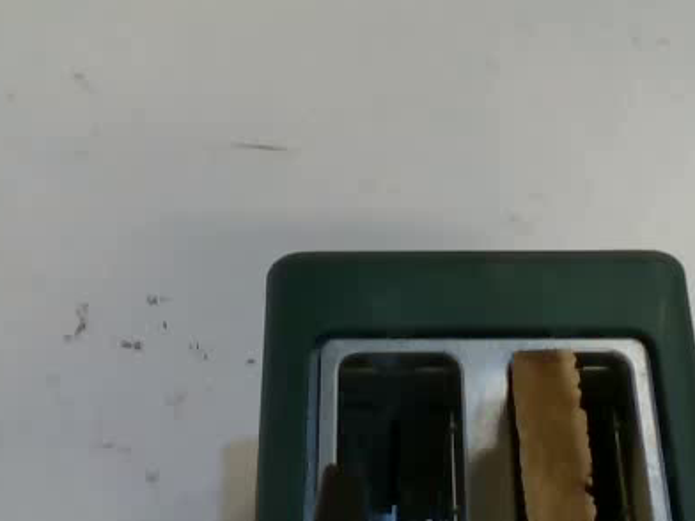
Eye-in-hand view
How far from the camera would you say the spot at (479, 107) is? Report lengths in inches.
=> It's 22.1 in away.
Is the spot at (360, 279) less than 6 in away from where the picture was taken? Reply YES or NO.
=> NO
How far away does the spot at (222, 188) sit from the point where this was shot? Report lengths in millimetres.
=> Roughly 536 mm from the viewpoint.
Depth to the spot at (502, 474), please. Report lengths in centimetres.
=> The spot at (502, 474) sits about 28.1 cm away.
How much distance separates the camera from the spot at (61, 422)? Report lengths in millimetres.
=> Roughly 469 mm.
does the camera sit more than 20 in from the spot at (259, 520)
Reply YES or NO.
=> NO
